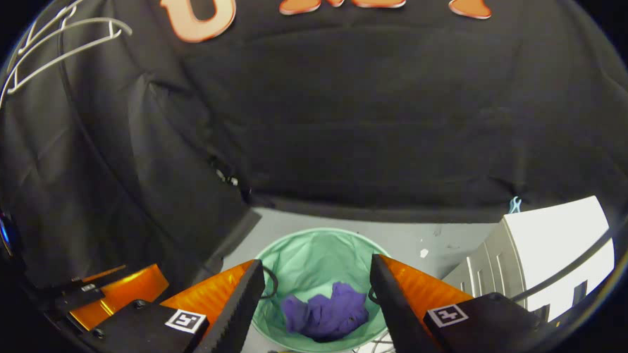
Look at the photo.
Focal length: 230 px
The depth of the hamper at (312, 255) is 0.610 metres.
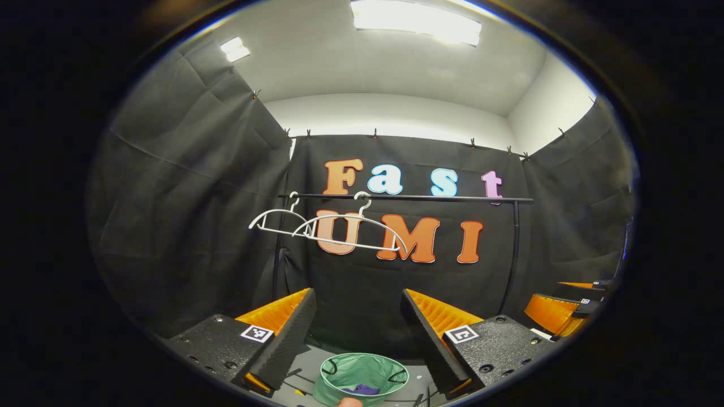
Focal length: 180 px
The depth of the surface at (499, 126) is 1.691 metres.
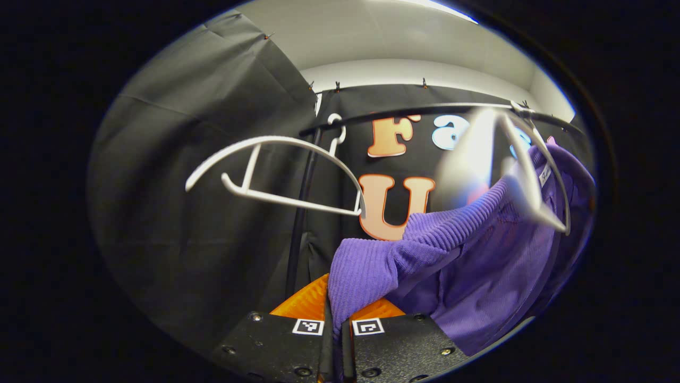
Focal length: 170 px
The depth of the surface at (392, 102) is 0.771 metres.
